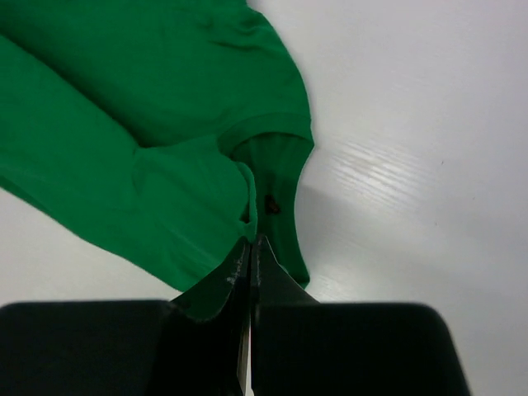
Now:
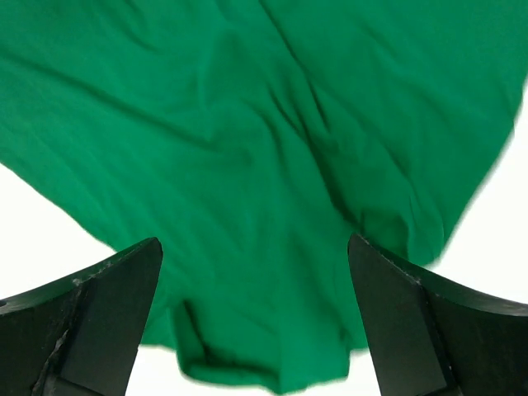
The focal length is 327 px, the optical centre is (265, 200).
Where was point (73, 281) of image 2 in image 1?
on the gripper
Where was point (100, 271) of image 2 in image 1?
on the gripper
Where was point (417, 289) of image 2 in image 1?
on the gripper
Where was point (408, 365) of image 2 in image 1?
on the gripper
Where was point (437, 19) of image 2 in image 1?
out of view
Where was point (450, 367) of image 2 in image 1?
on the gripper
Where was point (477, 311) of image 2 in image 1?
on the gripper
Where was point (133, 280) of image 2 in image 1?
on the gripper
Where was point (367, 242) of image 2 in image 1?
on the gripper
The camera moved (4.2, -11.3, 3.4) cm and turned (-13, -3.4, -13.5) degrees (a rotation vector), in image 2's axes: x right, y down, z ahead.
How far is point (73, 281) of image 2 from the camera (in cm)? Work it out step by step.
Same point in image 1: it moves with the camera, so can't triangulate
Estimated depth ≈ 9.2 cm
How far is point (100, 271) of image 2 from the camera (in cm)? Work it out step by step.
Same point in image 1: it moves with the camera, so can't triangulate
Estimated depth ≈ 9.9 cm
